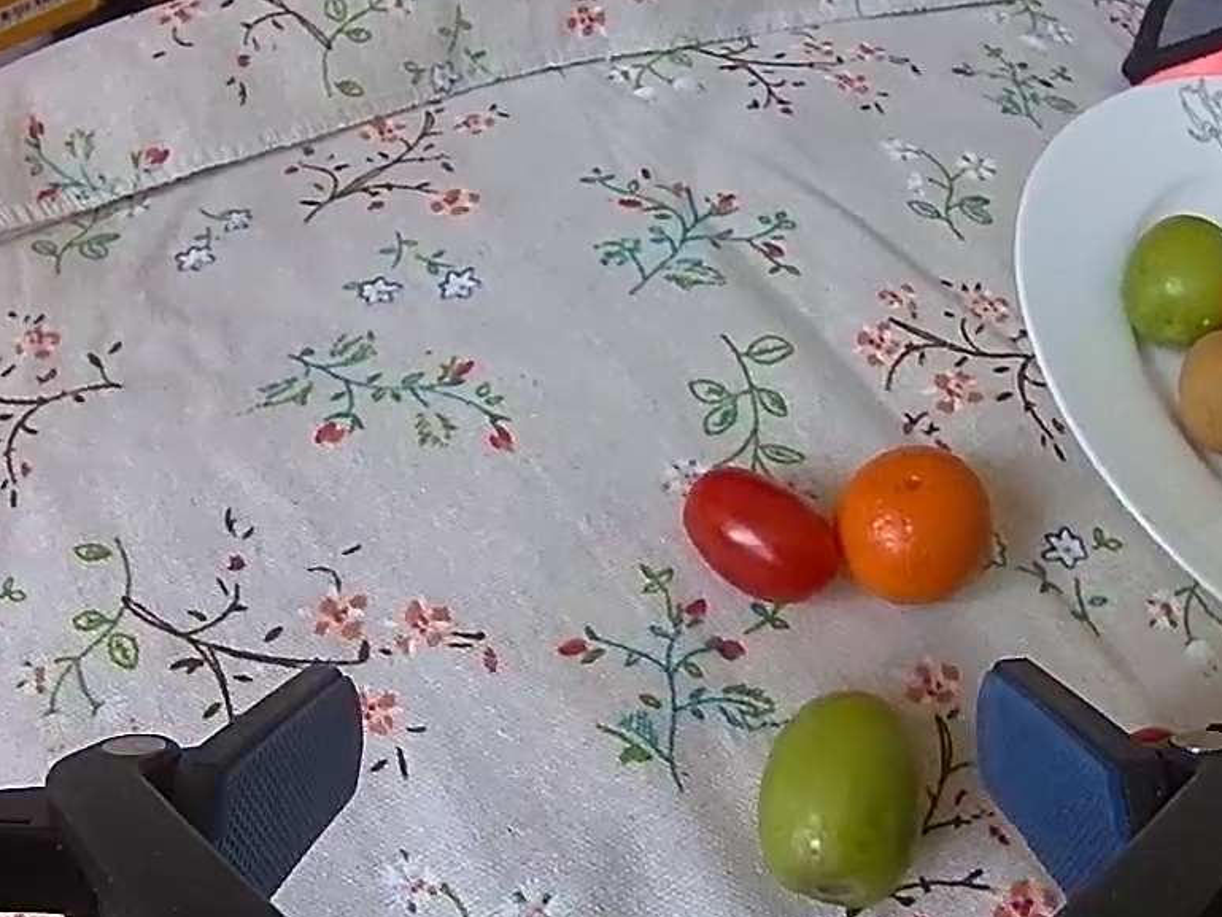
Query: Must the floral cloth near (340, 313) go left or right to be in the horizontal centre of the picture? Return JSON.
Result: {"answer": "right"}
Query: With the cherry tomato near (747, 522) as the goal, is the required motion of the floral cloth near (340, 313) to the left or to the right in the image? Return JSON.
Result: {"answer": "right"}
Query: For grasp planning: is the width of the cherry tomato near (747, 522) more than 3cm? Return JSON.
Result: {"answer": false}
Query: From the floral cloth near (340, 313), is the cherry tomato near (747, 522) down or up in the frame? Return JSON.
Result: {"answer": "down"}
